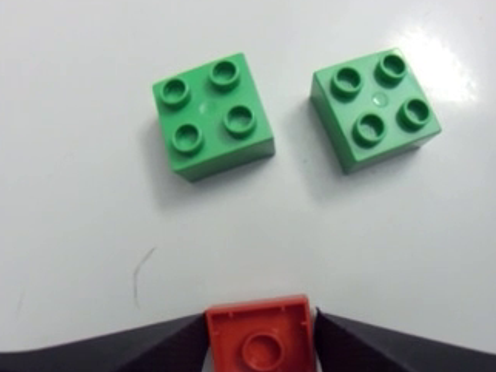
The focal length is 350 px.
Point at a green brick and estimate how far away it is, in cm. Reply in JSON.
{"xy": [216, 128], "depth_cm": 9.9}
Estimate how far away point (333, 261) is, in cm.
11.4
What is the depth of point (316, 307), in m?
0.114
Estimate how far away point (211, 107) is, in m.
0.099
